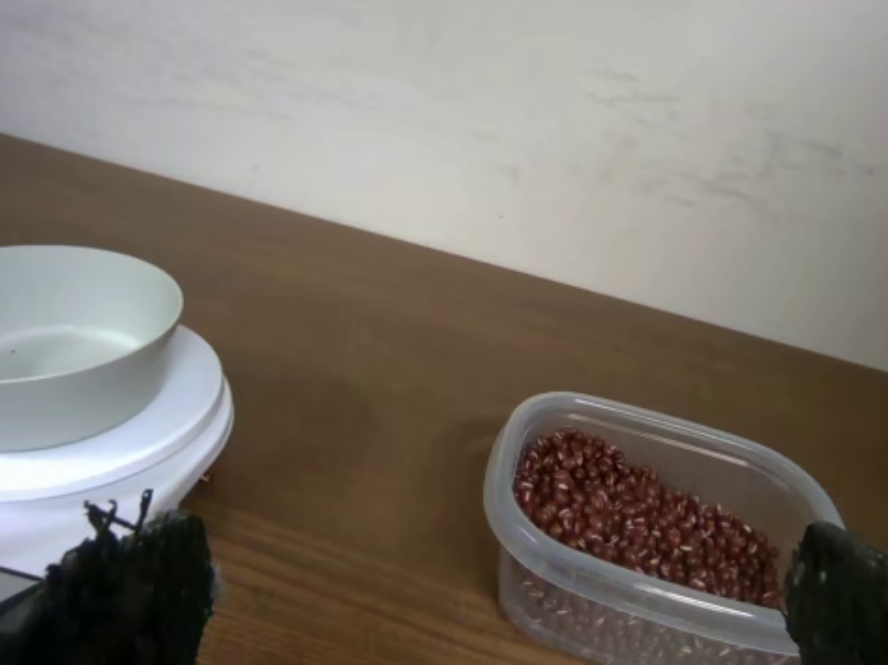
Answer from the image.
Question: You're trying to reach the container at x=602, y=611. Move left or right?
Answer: right

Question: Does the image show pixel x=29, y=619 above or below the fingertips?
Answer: below

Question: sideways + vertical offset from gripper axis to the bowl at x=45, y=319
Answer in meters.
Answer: left: 0.24; down: 0.06

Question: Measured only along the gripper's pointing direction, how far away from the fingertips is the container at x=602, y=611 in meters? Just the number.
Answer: 0.10

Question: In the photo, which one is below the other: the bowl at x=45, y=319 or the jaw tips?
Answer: the jaw tips

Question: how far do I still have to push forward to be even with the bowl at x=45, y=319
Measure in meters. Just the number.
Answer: 0.22

